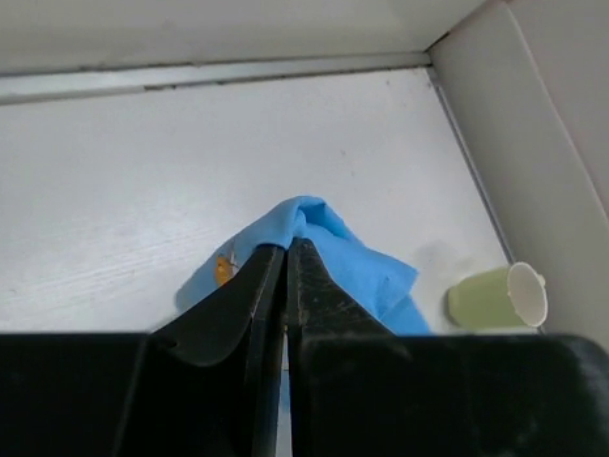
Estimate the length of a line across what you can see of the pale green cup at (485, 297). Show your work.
True size ≈ 12.9 cm
Opposite edges: (447, 299), (546, 294)
Size in pixels = √((546 − 447)² + (299 − 294)²) = 99 px
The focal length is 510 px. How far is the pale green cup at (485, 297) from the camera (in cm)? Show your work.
Depth = focal length × true size / size in pixels = 510 × 12.9 / 99 = 66.5 cm
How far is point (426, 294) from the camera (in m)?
0.72
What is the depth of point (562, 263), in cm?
84.4
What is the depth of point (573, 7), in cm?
75.6
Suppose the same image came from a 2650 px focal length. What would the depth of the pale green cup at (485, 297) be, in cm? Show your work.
Depth = focal length × true size / size in pixels = 2650 × 12.9 / 99 = 345.3 cm
